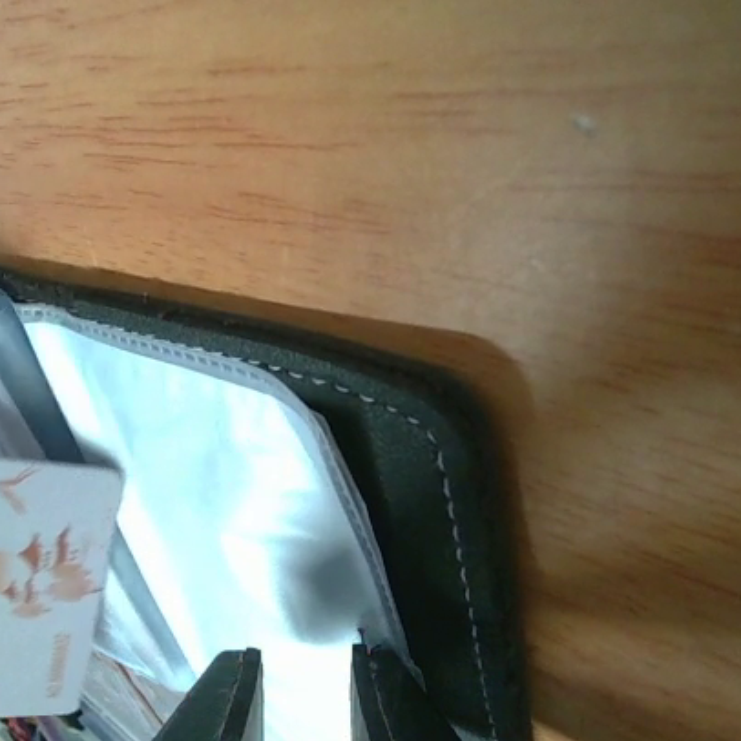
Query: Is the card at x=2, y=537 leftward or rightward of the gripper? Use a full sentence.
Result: With respect to the fingers, the card at x=2, y=537 is located on the left.
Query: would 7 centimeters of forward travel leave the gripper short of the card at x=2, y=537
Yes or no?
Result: No
